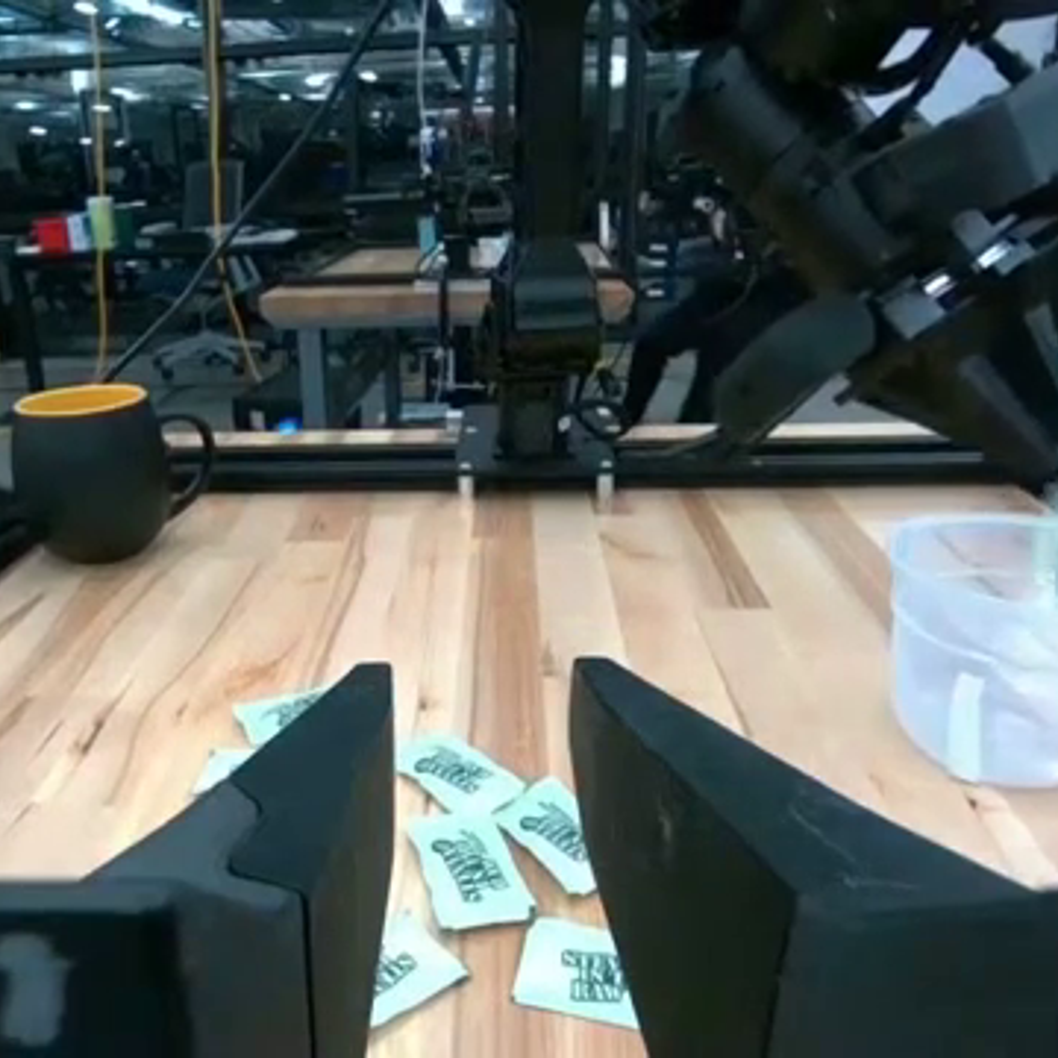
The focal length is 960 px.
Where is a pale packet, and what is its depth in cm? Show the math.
Position in the image: (471, 877)
Endpoints: (428, 882), (509, 856)
Span in pixels = sqrt((509 - 428)^2 + (882 - 856)^2) = 85 px
Real span: about 3.2 cm
Depth = focal length * real span / span in pixels = 960 * 3.2 / 85 = 36.1 cm
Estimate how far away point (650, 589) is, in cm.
57.3
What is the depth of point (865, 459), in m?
0.742
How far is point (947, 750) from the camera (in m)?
0.387
